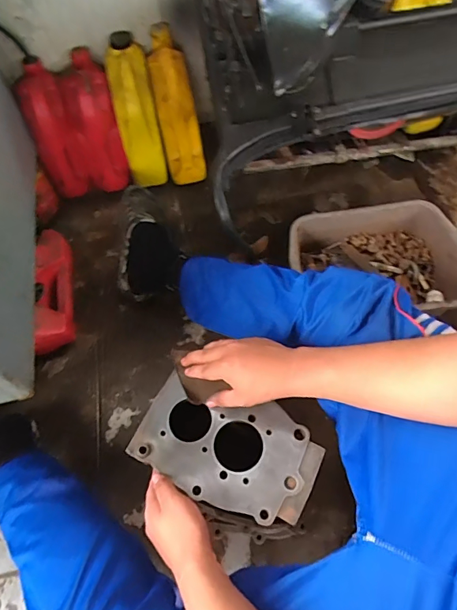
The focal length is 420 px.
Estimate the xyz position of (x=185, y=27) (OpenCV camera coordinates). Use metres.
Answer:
(-0.094, -0.607, 0.915)

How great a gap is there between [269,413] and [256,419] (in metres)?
0.02

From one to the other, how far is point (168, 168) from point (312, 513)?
0.85m

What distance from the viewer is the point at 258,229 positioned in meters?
1.05

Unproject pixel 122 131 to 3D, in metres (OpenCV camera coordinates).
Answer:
(-0.246, -0.399, 0.965)

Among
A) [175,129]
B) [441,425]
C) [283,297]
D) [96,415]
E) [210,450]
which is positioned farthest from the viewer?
[175,129]

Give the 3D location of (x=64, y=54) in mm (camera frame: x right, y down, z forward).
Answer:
(-372, -567, 948)

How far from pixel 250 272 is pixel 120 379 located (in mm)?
362

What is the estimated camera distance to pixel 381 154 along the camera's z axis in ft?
3.31

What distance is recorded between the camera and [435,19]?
760 millimetres

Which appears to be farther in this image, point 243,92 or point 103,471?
point 103,471

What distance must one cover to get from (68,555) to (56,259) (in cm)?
60.5

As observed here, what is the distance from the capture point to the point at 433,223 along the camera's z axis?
88.9cm

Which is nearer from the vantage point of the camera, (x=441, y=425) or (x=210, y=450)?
(x=441, y=425)

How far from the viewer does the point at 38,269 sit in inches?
35.31

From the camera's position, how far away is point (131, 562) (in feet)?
1.79

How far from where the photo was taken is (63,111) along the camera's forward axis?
3.011 ft

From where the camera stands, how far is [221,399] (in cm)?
56.8

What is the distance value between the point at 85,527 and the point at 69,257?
0.59 meters

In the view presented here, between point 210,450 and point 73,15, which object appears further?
point 73,15

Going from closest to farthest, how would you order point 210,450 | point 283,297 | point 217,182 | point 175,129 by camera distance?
point 210,450 < point 283,297 < point 217,182 < point 175,129

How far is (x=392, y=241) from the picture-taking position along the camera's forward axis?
3.079ft

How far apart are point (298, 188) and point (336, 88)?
12.31 inches
